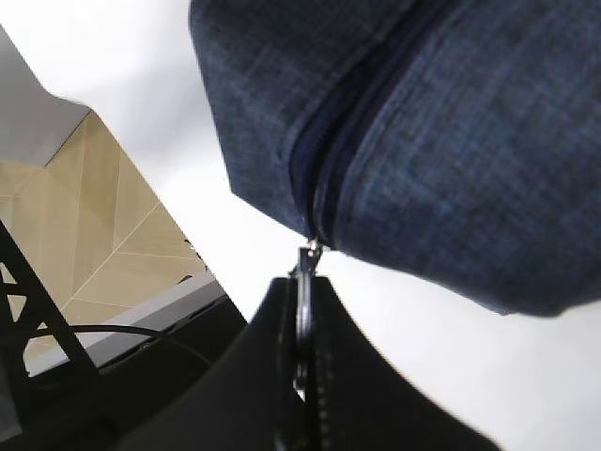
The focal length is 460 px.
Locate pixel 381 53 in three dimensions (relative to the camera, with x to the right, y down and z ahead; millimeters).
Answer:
(19, -37, 110)

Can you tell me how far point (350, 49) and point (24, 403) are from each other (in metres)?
0.568

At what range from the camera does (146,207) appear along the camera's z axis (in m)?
1.318

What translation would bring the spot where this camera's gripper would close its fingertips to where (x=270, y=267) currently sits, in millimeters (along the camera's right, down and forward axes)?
(-19, 11, 167)

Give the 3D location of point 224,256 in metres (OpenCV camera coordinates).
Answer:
(-0.051, 0.031, 0.301)

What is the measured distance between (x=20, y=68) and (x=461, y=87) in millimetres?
1318

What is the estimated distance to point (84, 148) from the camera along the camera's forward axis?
1427 mm

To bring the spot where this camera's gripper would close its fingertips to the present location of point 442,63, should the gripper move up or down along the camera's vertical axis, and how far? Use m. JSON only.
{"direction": "up", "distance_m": 0.057}

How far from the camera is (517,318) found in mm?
233

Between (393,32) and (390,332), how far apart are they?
0.186m

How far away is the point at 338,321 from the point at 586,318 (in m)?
0.184

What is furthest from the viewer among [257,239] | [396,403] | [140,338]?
[140,338]

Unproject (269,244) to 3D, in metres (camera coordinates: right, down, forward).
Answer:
(-0.021, 0.023, 0.289)

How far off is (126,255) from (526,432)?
4.176 feet

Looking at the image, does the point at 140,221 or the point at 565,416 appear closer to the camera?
the point at 565,416

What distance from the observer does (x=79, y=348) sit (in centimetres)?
55.0

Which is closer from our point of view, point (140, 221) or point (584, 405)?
point (584, 405)

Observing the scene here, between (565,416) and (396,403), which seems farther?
(565,416)

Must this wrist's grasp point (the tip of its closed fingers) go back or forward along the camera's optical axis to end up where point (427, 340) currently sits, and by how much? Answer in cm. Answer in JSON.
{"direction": "forward", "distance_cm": 12.7}

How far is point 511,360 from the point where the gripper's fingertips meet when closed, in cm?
16.2

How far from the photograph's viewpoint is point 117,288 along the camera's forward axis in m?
1.349

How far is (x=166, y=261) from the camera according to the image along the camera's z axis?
128.0cm

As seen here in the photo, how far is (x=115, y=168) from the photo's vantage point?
137.4 cm

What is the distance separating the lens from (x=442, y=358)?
245 mm

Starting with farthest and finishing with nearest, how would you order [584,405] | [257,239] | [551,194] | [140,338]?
1. [140,338]
2. [257,239]
3. [584,405]
4. [551,194]

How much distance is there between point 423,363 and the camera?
24.9 cm

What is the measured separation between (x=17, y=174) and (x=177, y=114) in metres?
1.501
